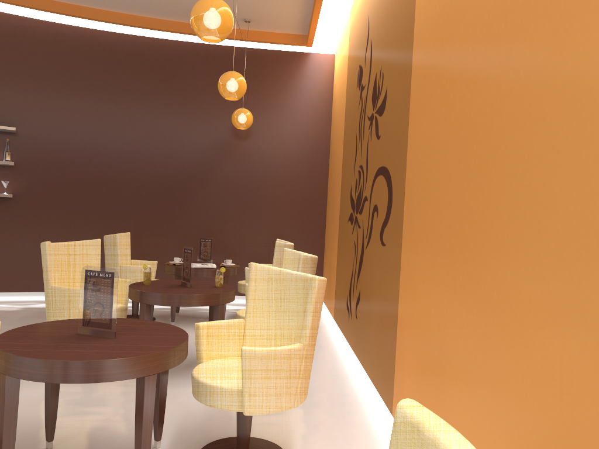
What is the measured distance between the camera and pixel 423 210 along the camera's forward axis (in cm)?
281

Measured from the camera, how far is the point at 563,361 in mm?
1416

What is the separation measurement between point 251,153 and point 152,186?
1528mm

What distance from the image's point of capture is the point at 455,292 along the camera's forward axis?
2263mm

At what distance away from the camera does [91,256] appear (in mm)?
4658

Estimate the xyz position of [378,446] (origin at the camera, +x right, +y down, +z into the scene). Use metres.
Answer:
(0.46, 1.29, 3.02)

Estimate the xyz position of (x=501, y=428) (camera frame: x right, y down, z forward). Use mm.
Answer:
(685, 693, 1758)

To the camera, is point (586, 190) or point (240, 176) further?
point (240, 176)

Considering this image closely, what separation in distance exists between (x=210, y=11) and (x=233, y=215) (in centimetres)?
450

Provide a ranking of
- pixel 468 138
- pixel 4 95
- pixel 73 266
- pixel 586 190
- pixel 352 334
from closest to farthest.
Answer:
pixel 586 190, pixel 468 138, pixel 73 266, pixel 352 334, pixel 4 95

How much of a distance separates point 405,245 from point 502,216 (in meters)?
1.31

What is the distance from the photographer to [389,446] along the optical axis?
818 millimetres

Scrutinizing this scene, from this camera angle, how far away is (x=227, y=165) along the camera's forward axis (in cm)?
770

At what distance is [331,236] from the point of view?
7044mm

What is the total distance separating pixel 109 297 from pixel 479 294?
5.52 feet

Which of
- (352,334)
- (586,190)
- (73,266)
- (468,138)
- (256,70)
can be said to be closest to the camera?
(586,190)

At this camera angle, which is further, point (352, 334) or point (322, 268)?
point (322, 268)

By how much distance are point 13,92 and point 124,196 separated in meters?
1.95

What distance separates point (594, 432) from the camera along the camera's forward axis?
1.27 m

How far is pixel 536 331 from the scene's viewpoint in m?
1.57

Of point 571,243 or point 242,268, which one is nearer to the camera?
point 571,243

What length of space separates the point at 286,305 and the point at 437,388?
1.00 metres

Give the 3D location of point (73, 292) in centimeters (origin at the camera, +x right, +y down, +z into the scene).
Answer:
(-174, 53, 400)
